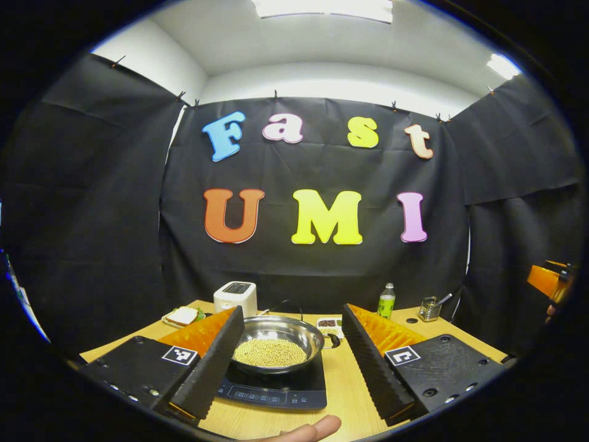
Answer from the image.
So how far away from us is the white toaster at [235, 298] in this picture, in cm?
59.7 centimeters.
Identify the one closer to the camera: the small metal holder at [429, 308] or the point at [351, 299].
The small metal holder at [429, 308].
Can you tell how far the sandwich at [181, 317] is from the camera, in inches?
21.9 inches.
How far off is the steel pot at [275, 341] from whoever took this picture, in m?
0.433 meters.
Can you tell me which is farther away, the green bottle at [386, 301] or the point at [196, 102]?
The point at [196, 102].
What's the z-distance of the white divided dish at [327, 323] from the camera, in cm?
65.7 centimeters.
